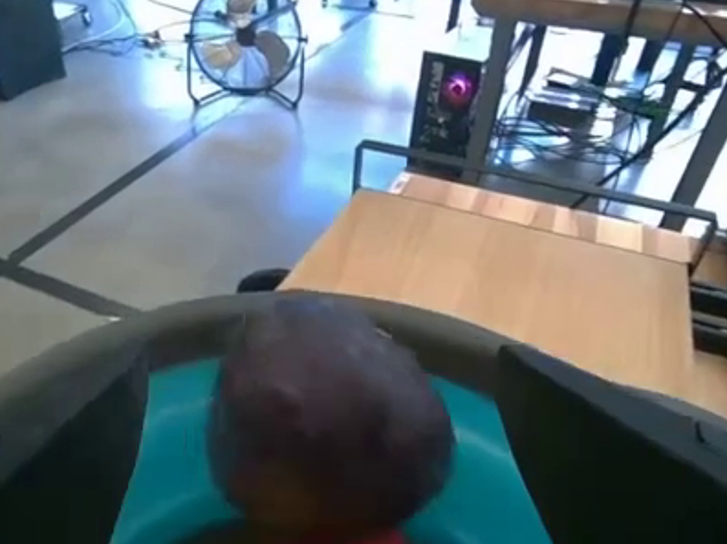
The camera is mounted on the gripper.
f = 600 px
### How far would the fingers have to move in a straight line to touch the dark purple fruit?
My estimate: 31 mm.

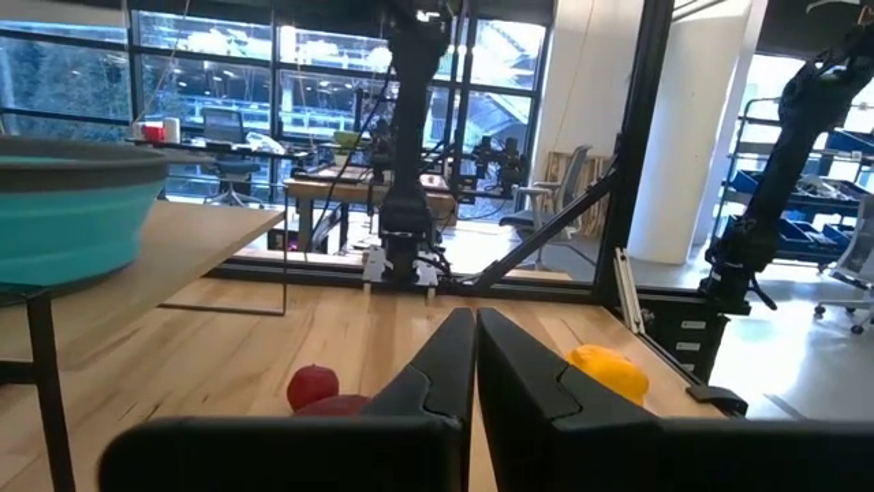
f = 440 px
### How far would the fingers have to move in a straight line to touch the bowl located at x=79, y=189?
My estimate: 245 mm.

